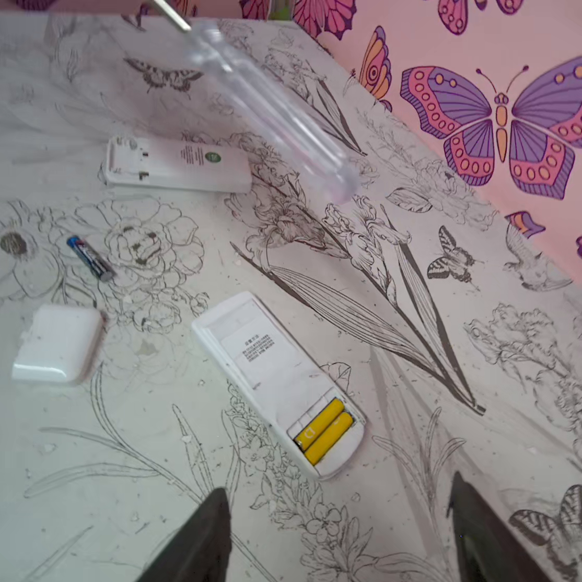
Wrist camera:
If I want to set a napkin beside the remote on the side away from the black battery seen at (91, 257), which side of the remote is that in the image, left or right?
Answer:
Right.
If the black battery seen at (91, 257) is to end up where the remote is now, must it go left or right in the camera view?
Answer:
Right.
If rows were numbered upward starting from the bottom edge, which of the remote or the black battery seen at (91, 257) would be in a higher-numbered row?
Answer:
The black battery.
